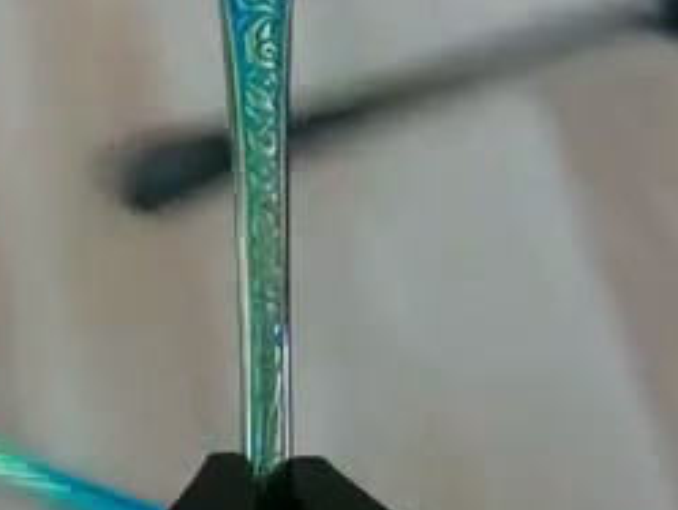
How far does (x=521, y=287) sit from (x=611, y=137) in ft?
0.148

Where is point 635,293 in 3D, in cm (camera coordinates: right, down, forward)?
(6.6, 0.9, 21.5)

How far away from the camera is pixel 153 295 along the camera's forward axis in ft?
0.652

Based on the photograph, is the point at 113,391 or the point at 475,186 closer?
the point at 113,391

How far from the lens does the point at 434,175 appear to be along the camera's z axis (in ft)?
0.717

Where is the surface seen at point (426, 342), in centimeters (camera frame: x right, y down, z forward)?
(1.9, 2.0, 20.4)

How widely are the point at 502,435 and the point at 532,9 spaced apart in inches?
4.26

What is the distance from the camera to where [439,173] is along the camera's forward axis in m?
0.219

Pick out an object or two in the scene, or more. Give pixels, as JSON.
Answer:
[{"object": "slim iridescent blue metal fork", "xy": [251, 145]}]

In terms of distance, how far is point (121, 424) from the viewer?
0.614 ft

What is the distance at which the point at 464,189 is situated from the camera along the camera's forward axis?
0.218m

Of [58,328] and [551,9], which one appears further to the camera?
[551,9]

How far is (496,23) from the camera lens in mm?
235

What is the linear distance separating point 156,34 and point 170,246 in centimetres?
5.7

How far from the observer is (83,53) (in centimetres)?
21.8

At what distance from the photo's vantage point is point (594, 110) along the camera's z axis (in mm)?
230

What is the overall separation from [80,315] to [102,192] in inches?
1.20
